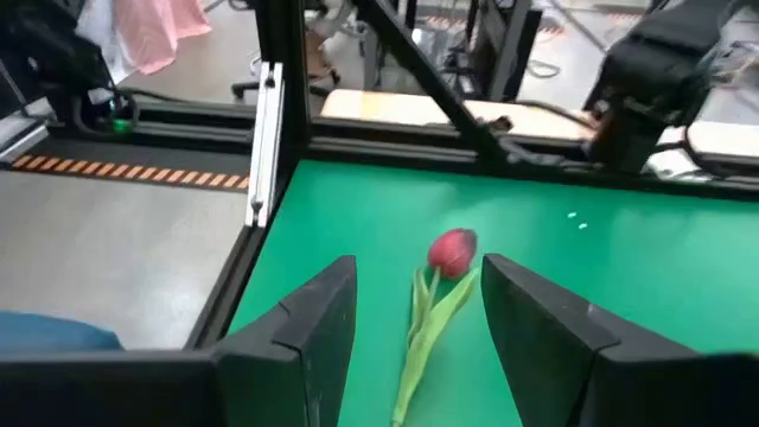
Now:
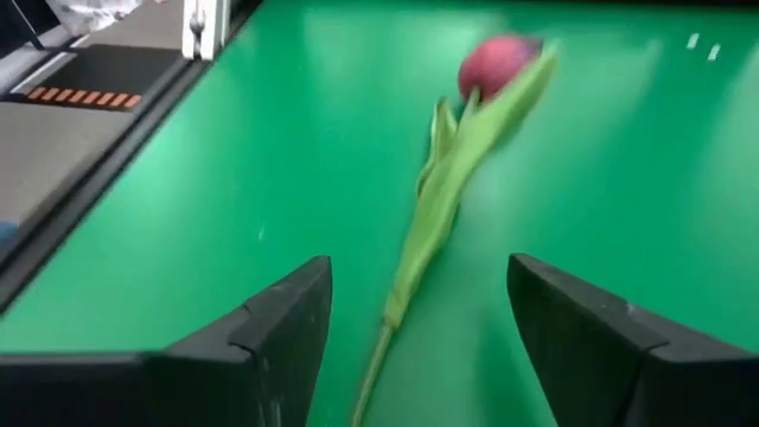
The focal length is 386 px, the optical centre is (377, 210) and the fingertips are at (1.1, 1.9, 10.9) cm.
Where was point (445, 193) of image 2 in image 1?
[424, 350]
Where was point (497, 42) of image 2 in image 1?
[449, 239]
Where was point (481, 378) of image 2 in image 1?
out of view
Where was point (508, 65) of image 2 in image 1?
[456, 256]
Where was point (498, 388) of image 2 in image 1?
out of view
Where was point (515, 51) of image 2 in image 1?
[460, 247]
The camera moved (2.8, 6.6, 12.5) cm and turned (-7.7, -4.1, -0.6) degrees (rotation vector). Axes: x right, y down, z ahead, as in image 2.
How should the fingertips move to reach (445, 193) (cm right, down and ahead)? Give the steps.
Match in image 1: (424, 350)
Lens distortion: small
Corrected for the turn = (424, 350) rotated by (7.7, 4.1, 0.6) degrees = (449, 295)
Disparity in y = 295 − 193 = 102 px
Pixels from centre = 295 − 210 = 85 px
Depth = (focal length × move down − pixels from centre × move ahead) ÷ disparity = (386 × 6.6 − 85 × 12.5) ÷ 102 = (2547.6 − 1062.5) ÷ 102 = 1485.1 ÷ 102 = 14.6 cm
Right of the camera = (x − centre x) × depth ÷ focal length = (445 − 377) × 14.6 ÷ 386 = 2.6 cm
Down from the camera = (y − centre y) × depth ÷ focal length = (193 − 210) × 14.6 ÷ 386 = -0.6 cm
From the fingertips = (right, down, depth) − fingertips = (2.6, -0.6, 14.6) − (1.1, 1.9, 10.9) = (1.5, -2.5, 3.7) cm
If I closed now, would that point be between the fingertips? no
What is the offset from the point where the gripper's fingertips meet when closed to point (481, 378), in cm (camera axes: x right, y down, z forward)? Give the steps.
Match in image 1: out of view, so can't triangulate
Depth ≈ 10.9 cm
Right of the camera = (x − centre x) × depth ÷ focal length = (481 − 377) × 10.9 ÷ 386 = 2.9 cm
Down from the camera = (y − centre y) × depth ÷ focal length = (378 − 210) × 10.9 ÷ 386 = 4.7 cm
From the fingertips = (right, down, depth) − fingertips = (2.9, 4.7, 10.9) − (1.1, 1.9, 10.9) = (1.8, 2.8, 0.0) cm
If I closed now, would that point be between the fingertips? no
